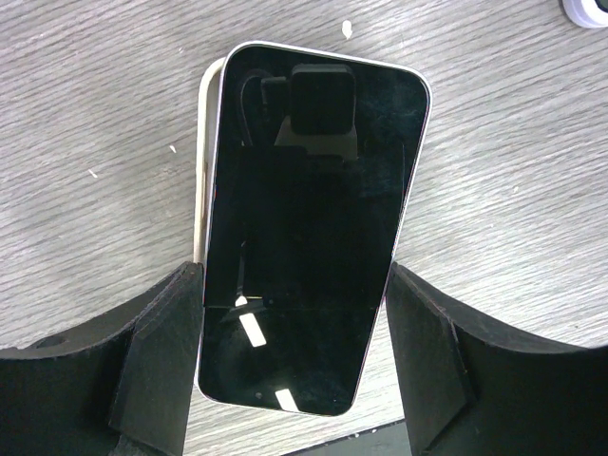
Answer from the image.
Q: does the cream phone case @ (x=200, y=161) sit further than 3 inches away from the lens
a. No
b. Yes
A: b. Yes
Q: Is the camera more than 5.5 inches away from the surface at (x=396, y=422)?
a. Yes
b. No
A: a. Yes
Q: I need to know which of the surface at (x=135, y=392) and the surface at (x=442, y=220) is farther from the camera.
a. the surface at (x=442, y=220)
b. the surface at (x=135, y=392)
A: a. the surface at (x=442, y=220)
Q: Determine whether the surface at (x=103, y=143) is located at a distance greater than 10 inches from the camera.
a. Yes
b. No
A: b. No
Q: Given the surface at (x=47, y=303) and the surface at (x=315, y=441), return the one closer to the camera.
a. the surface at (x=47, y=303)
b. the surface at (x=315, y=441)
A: a. the surface at (x=47, y=303)
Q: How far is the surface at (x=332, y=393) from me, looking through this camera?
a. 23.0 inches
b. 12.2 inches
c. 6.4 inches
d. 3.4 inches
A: c. 6.4 inches
